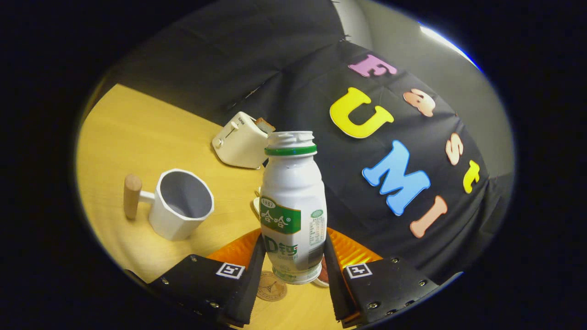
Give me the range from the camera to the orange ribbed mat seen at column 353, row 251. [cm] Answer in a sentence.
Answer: The orange ribbed mat seen at column 353, row 251 is at a depth of 9.6 cm.
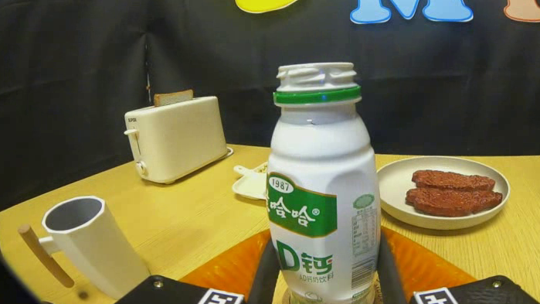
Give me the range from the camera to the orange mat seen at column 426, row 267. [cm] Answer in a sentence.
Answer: The orange mat seen at column 426, row 267 is at a depth of 8.8 cm.
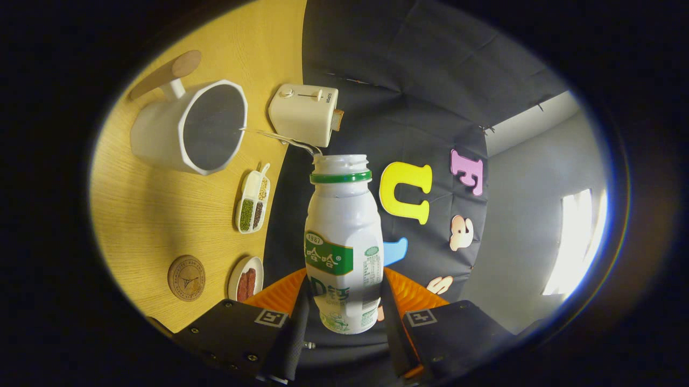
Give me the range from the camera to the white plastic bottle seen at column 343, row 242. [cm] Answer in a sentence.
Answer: The white plastic bottle seen at column 343, row 242 is at a depth of 9.9 cm.
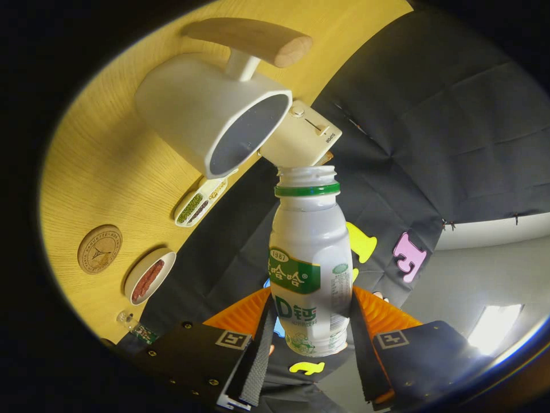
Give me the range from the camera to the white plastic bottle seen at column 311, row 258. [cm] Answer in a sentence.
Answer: The white plastic bottle seen at column 311, row 258 is at a depth of 9.6 cm.
